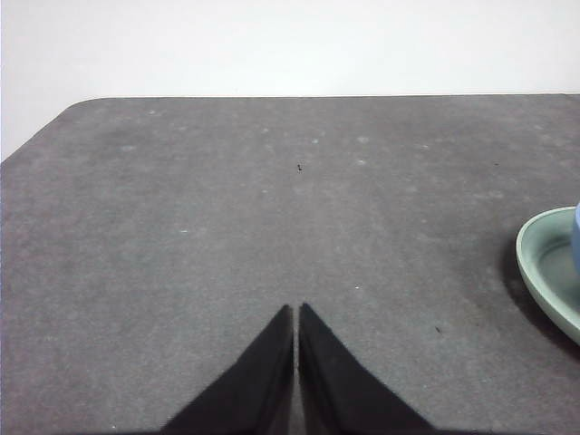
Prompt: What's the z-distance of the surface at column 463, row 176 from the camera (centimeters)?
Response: Approx. 46.8 centimeters

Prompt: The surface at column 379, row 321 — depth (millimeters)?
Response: Approx. 280 millimeters

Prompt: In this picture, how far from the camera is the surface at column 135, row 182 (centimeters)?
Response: Approx. 44.0 centimeters

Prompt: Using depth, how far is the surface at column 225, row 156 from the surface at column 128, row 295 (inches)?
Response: Approx. 9.7 inches

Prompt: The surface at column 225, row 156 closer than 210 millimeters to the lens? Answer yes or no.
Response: No

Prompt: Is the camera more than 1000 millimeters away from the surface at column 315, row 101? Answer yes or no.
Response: No

